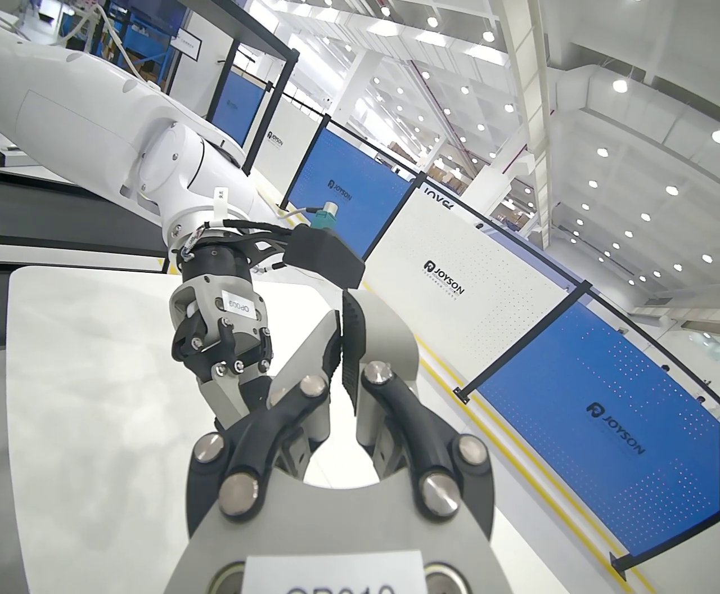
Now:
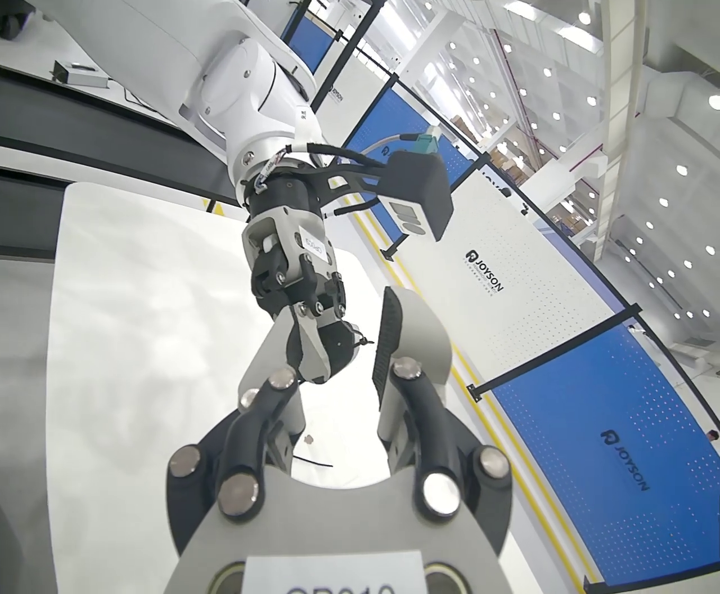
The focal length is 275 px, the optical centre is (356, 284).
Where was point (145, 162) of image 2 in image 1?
[92, 235]
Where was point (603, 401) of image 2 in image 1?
[579, 376]
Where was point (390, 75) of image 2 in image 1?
[323, 116]
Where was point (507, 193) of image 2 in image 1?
[448, 205]
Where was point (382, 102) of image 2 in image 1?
[320, 141]
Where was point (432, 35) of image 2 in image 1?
[356, 73]
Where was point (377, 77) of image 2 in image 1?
[311, 119]
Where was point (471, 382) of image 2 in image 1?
[456, 385]
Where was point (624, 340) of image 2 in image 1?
[584, 316]
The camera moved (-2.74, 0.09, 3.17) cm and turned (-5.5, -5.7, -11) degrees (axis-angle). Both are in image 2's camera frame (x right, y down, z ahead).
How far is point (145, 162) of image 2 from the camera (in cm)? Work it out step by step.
Same point in image 1: (92, 235)
Lens distortion: too large to triangulate
Depth ≈ 72.7 cm
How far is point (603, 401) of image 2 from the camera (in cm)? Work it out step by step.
Same point in image 1: (579, 376)
Lens distortion: too large to triangulate
Depth ≈ 136.3 cm
